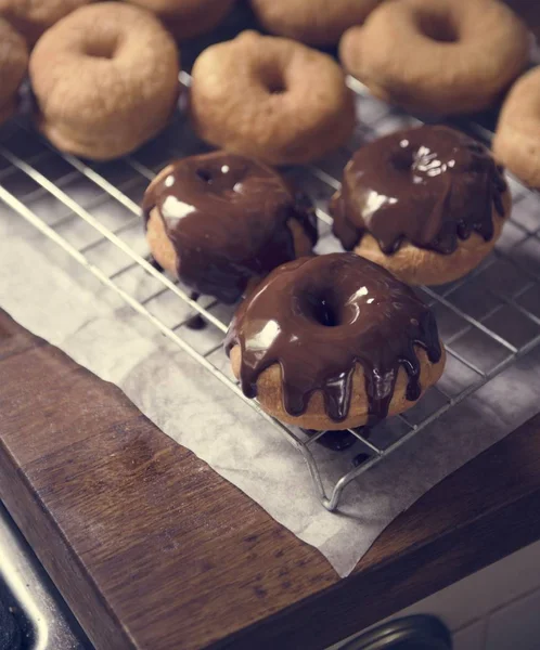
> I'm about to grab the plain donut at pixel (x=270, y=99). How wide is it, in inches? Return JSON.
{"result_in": 3.1}
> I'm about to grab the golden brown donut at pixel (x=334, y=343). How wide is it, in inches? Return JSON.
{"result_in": 3.3}
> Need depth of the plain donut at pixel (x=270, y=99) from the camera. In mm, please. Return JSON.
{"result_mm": 662}
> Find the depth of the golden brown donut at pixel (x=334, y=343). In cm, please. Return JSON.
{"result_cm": 52.3}
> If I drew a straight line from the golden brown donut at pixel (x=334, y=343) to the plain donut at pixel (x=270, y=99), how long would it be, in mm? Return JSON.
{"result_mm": 183}
